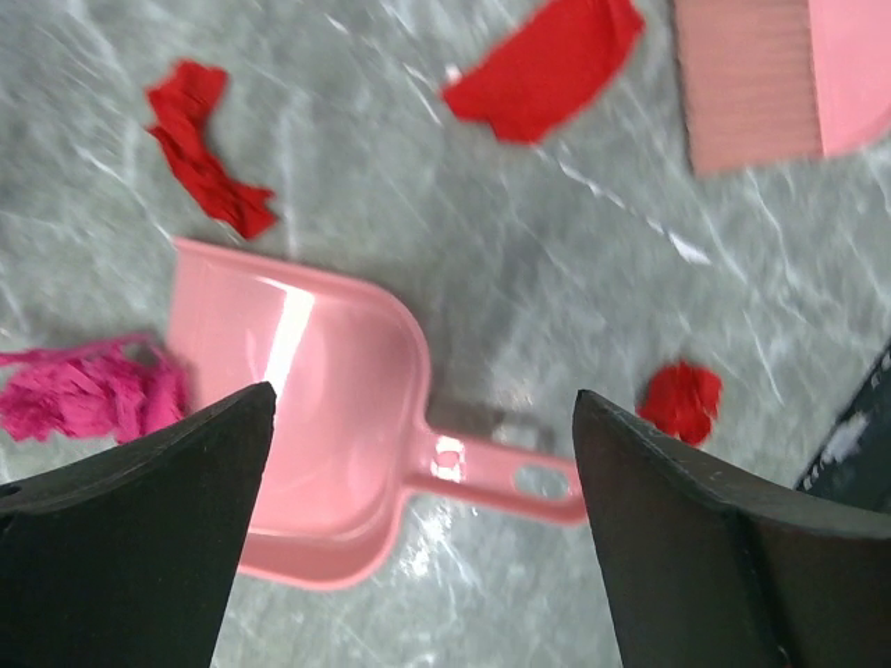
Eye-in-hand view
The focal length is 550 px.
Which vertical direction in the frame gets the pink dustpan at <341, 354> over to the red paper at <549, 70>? up
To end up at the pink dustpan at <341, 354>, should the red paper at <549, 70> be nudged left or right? left
